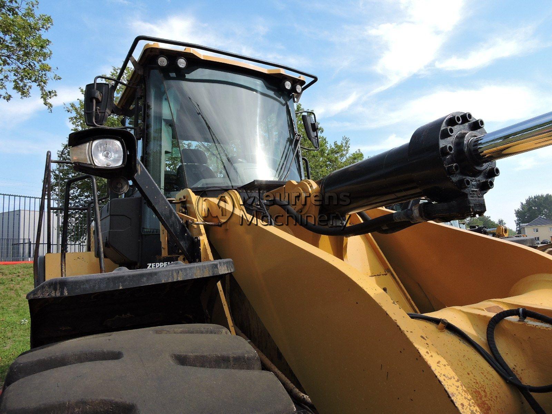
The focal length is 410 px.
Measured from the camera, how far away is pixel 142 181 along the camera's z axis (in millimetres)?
2229

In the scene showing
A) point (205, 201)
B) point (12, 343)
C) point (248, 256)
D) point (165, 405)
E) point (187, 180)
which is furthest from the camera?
point (12, 343)

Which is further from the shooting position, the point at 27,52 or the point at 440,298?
the point at 27,52

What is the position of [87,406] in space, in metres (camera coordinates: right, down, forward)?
(-0.59, 0.62, 1.28)

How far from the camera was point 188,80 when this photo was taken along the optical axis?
3523mm

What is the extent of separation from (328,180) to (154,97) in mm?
1827

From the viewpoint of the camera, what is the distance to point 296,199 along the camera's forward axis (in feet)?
8.94

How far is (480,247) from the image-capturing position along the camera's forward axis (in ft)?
9.34

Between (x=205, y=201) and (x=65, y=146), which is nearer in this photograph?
(x=205, y=201)

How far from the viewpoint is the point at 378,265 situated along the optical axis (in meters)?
3.16

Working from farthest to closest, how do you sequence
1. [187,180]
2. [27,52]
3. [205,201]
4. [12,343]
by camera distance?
[27,52]
[12,343]
[187,180]
[205,201]

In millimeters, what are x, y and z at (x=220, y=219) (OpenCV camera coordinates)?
(-340, 75, 2506)

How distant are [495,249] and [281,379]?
174 centimetres

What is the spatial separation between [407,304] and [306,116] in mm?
2485

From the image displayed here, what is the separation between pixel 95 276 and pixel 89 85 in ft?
7.89

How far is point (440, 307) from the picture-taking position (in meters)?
3.02

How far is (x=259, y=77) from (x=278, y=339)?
9.06 feet

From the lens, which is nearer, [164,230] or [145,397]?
[145,397]

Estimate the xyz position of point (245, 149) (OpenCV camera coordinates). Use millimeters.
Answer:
(-259, -495, 3498)

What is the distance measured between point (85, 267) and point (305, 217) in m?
2.24

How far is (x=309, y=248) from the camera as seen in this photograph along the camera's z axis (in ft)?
6.12

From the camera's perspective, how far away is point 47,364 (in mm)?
1458

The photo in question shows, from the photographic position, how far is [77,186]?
1728 cm
